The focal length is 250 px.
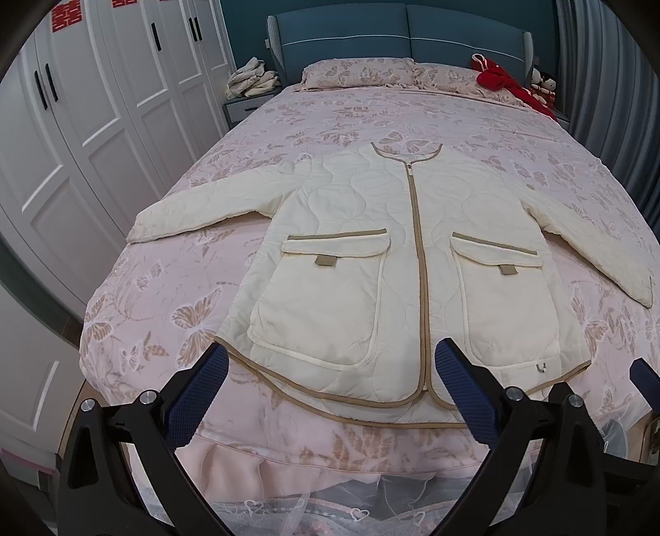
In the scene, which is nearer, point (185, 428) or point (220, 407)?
point (185, 428)

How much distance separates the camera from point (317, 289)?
1.065 ft

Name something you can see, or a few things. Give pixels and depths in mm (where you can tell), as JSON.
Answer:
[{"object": "cream quilted jacket", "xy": [395, 256], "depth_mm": 350}, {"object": "nightstand", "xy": [247, 105], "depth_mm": 1531}, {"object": "blue headboard", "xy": [404, 29]}, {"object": "red garment", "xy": [507, 83]}, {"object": "bed", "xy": [173, 288], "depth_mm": 385}]

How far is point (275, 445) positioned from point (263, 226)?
0.368 metres

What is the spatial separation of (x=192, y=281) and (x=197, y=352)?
137mm

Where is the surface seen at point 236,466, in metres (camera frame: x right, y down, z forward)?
(-0.105, 0.223, 0.207)

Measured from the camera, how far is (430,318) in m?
0.282

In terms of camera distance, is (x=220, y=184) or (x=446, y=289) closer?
(x=446, y=289)

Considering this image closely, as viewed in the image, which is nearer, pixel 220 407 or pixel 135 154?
pixel 220 407

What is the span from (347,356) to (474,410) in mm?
206

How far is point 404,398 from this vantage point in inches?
9.19

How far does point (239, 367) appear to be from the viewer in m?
0.290

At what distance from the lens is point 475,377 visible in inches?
2.95

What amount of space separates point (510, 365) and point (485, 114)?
1131 mm

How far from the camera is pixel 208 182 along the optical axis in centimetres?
60.9

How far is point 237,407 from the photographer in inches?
10.18

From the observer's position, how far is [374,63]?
1.099m

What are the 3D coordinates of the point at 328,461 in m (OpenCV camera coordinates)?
(-0.001, 0.210, 0.219)
